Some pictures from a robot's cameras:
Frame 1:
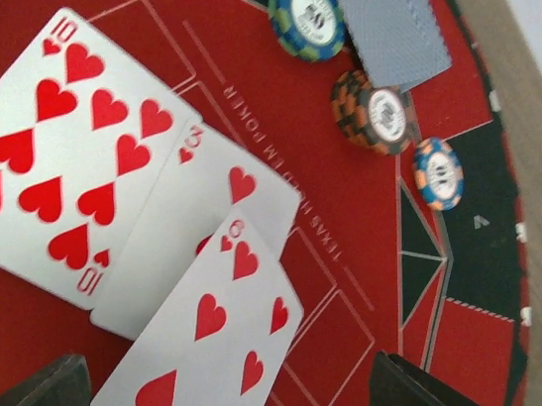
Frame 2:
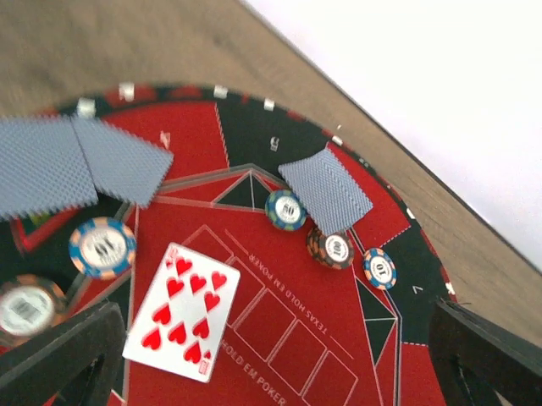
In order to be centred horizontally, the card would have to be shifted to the right.
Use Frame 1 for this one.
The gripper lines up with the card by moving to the left.
